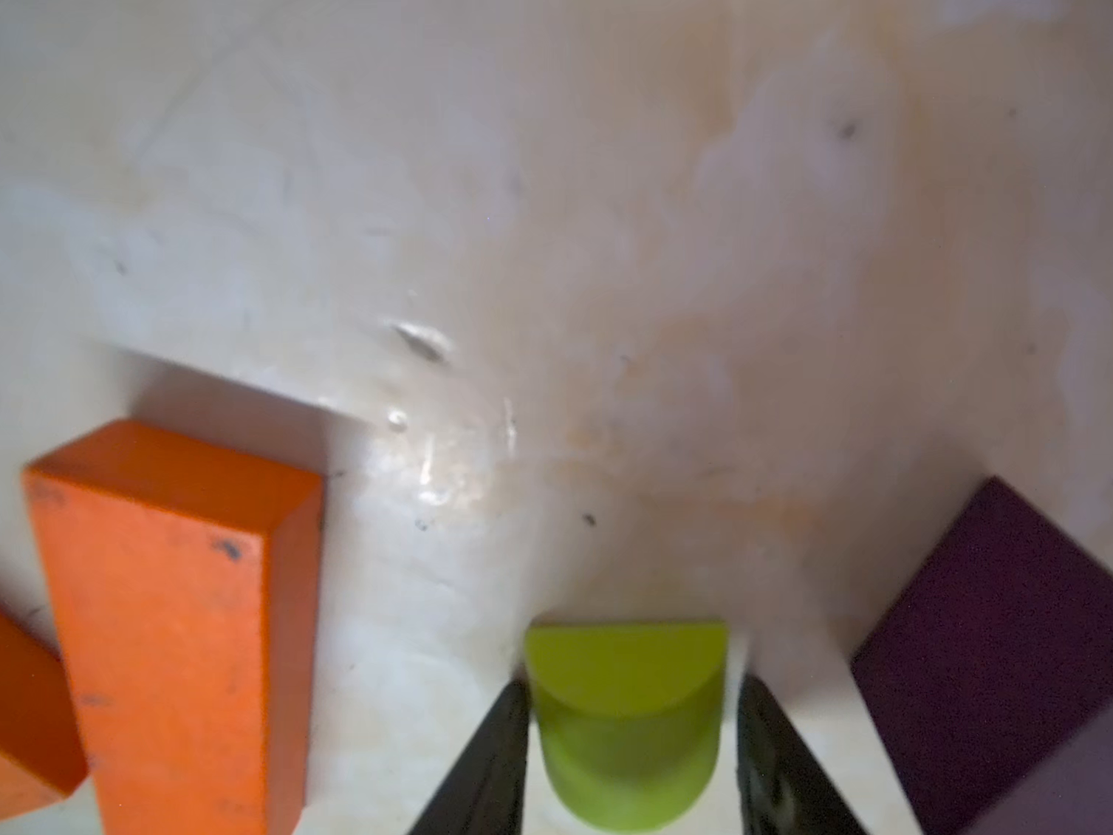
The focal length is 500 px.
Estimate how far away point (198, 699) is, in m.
0.079
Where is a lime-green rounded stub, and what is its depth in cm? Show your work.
Location: (626, 721)
Edge pixels: (540, 730), (720, 726)
Size in the image = sqrt((720 - 540)^2 + (730 - 726)^2) = 180 px
Actual size ≈ 3.1 cm
Depth = focal length * actual size / size in the image = 500 * 3.1 / 180 = 8.6 cm
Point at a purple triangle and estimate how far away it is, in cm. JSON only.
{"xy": [1017, 668], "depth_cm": 6.6}
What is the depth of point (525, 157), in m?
0.060
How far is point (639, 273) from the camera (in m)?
0.065
